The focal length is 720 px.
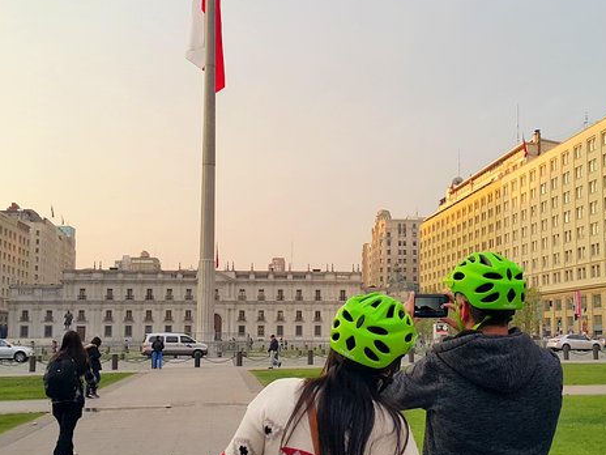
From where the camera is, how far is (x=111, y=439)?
43.2ft

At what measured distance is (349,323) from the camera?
9.72ft

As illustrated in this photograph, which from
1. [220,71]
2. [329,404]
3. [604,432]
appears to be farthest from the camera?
[220,71]

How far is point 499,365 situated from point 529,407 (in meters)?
0.24

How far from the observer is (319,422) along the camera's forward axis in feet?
8.99

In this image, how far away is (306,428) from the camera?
2.78 meters

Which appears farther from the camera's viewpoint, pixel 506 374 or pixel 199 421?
pixel 199 421

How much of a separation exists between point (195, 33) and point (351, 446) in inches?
1754

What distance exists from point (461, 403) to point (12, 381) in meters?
29.4

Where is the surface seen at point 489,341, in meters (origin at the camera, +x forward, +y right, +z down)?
(2.97, 0.77, 0.48)

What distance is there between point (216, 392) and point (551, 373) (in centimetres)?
2051

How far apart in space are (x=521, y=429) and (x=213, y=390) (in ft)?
70.8

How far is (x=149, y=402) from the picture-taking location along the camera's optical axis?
791 inches

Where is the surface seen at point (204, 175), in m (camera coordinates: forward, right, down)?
(49.02, -6.63, -3.46)

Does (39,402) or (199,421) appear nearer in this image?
(199,421)

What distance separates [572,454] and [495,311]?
842 centimetres

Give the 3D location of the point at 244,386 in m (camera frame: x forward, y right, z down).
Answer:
(25.07, -2.01, 5.51)

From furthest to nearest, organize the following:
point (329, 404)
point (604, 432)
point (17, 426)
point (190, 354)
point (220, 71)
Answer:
point (190, 354), point (220, 71), point (17, 426), point (604, 432), point (329, 404)

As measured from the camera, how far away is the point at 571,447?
432 inches

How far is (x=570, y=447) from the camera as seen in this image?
11.0 meters

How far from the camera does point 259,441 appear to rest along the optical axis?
2.84 metres

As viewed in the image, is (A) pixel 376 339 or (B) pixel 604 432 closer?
(A) pixel 376 339

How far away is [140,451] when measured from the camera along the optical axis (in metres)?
11.8
